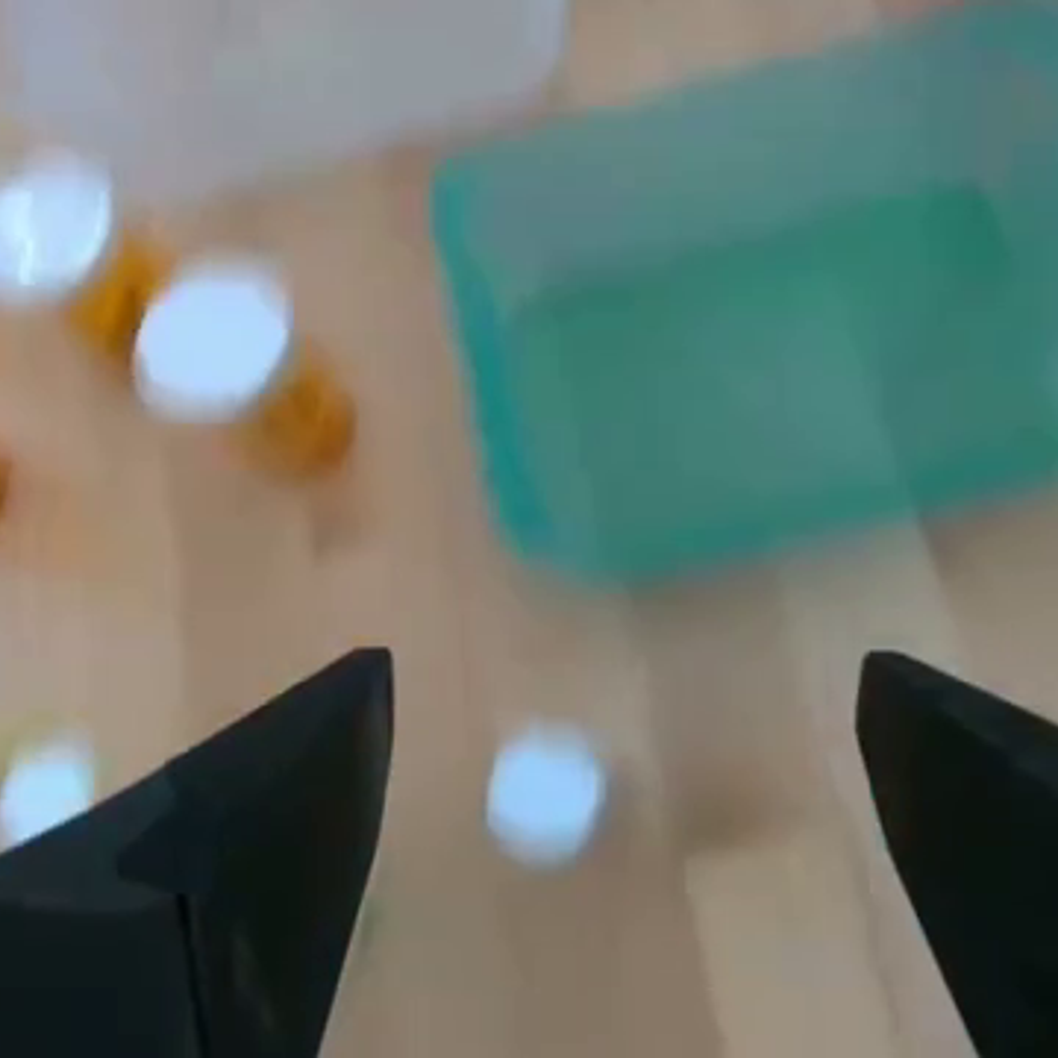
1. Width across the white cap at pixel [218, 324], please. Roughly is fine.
Approximately 4 cm.
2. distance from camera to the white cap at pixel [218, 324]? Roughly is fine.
Roughly 24 cm.
